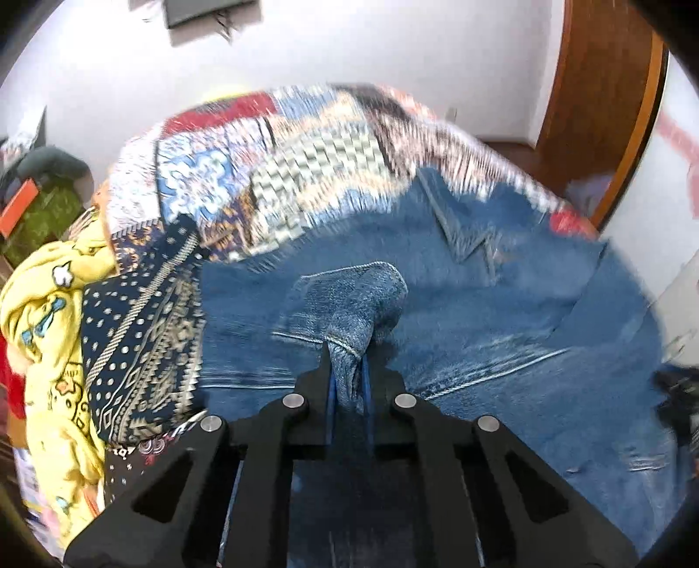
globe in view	NO
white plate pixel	Not in frame
farther object (the dark patterned cloth at (140, 341) | the surface at (559, 428))	The dark patterned cloth at (140, 341)
